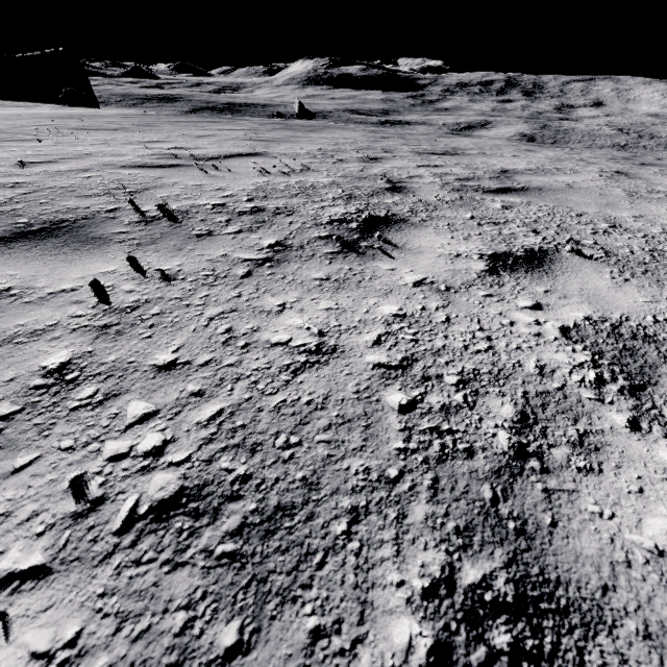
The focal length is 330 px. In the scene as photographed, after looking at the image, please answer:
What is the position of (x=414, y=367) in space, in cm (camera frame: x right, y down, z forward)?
(28, 12, 114)

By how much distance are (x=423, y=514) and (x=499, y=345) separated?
0.77 m

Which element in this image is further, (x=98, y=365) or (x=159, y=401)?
(x=98, y=365)

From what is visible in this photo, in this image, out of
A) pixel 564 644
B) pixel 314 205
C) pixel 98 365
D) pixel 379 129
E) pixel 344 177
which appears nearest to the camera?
pixel 564 644

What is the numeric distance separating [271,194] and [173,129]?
25.0 ft

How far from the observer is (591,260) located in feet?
6.75

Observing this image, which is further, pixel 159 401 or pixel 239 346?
pixel 239 346

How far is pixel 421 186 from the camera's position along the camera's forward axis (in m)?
3.82

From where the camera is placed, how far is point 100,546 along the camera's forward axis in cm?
65

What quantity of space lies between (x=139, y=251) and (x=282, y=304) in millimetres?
1061

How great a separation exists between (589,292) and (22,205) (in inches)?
150

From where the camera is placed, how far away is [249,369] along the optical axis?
110cm

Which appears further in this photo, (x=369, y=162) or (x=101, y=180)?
(x=369, y=162)

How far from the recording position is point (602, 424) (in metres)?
0.95

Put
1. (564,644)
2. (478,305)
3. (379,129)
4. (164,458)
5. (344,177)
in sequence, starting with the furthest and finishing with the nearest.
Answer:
(379,129) > (344,177) > (478,305) > (164,458) > (564,644)

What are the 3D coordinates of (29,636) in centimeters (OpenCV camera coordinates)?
(-49, 49, 54)

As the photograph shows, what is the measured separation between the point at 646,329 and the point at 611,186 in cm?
435

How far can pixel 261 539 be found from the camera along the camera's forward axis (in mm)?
672

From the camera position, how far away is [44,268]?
170 centimetres

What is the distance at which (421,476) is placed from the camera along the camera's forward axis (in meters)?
0.80

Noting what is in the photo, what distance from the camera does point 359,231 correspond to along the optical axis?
2.37 m

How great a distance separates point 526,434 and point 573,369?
42 centimetres

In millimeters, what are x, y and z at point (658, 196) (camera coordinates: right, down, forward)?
(3884, -1640, 3990)
